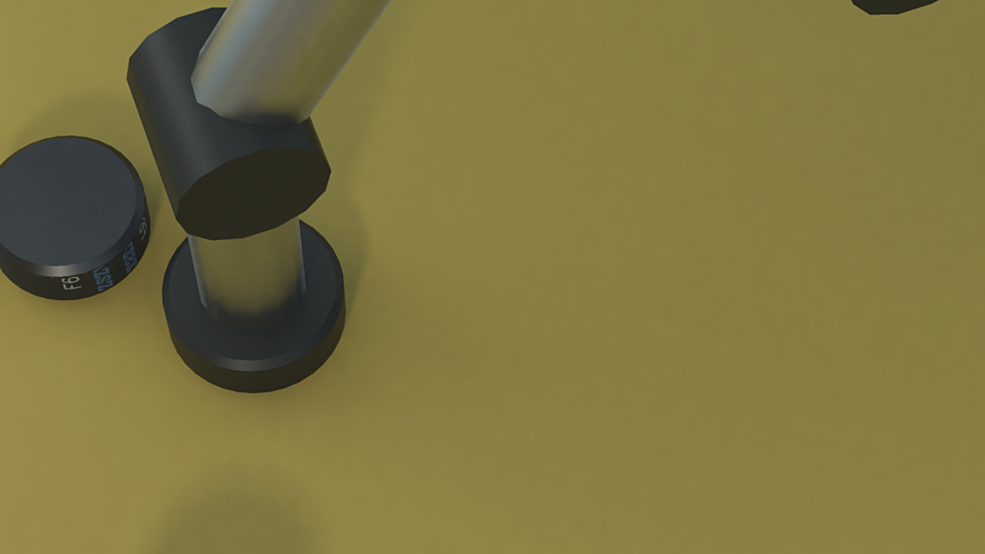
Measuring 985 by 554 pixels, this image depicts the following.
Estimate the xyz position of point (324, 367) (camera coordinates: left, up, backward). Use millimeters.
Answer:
(88, -47, -1096)

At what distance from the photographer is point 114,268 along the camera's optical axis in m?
1.09

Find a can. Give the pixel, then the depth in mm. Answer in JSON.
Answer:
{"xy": [71, 218], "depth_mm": 1092}

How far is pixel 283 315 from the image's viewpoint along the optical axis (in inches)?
41.77

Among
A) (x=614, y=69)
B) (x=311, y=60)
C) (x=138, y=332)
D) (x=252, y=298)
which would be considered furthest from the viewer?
(x=614, y=69)

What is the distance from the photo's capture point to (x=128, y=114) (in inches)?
45.80

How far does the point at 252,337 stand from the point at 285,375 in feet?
0.09

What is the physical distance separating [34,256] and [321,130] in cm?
17.7

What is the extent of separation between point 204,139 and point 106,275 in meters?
0.22

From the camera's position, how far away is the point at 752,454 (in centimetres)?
108.0

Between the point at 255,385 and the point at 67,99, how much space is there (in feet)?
0.70

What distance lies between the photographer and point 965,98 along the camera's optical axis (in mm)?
1185

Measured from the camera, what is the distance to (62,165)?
1107 millimetres

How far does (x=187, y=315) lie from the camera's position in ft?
3.50

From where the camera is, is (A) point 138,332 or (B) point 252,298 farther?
(A) point 138,332

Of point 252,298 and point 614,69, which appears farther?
point 614,69

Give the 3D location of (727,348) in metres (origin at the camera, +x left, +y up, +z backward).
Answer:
(-0.124, -0.037, -1.108)

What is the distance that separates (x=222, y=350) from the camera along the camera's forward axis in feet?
3.48
